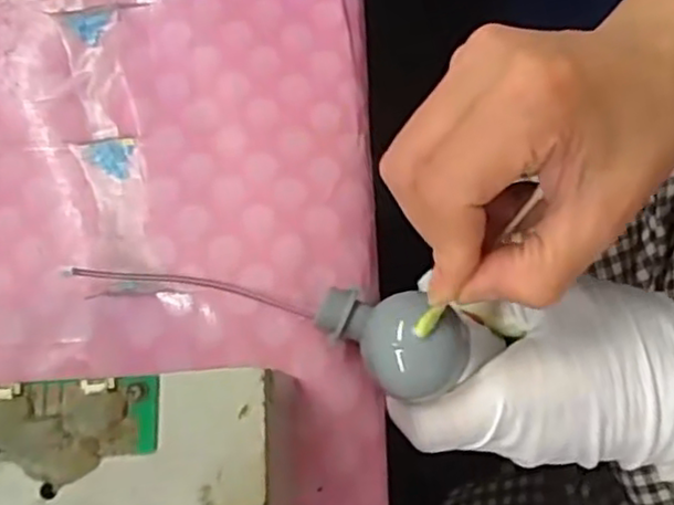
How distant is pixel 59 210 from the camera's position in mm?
280

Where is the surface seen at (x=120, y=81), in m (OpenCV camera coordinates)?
(-0.083, -0.067, 0.287)

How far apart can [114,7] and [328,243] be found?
0.130 metres

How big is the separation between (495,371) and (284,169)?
10.6 cm

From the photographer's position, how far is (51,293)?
27.4cm

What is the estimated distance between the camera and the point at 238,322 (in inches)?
10.47

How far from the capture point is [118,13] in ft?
0.969

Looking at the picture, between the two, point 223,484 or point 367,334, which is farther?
point 367,334

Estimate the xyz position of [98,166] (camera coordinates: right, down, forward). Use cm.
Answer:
(-8.8, -3.3, 28.2)

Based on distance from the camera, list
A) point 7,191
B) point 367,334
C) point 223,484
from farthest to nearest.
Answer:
point 7,191 → point 367,334 → point 223,484

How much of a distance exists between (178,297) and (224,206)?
0.120 feet

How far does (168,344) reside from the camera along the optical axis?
0.267m

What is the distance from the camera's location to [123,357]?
26.7 centimetres

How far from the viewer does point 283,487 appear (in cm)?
25.4

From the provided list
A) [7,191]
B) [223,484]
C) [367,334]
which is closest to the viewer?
[223,484]

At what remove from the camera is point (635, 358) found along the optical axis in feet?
0.822

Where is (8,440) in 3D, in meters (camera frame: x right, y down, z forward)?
(-0.086, 0.049, 0.207)

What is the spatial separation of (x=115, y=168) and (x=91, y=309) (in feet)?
0.172

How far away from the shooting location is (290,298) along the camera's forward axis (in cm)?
26.9

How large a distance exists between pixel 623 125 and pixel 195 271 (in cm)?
15.4

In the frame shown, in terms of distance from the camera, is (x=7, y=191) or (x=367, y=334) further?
(x=7, y=191)

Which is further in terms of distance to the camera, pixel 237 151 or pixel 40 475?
pixel 237 151

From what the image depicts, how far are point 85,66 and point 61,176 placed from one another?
0.045 meters
